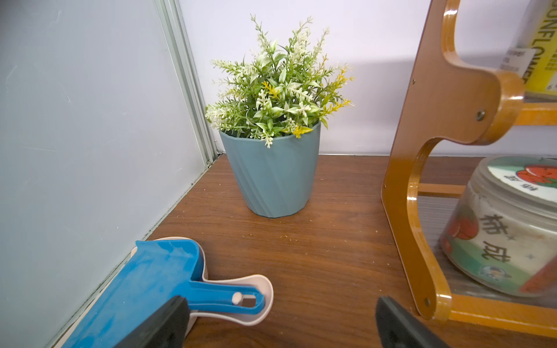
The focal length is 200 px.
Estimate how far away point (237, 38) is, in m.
0.404
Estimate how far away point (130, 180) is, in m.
0.304
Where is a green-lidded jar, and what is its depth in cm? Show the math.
Location: (499, 233)
Edges: (498, 157), (498, 290)
Apparent size = 290 - 157 = 133 px
Actual size: about 11.1 cm
Depth = focal length * actual size / apparent size = 200 * 11.1 / 133 = 16.7 cm
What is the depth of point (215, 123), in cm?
27.1
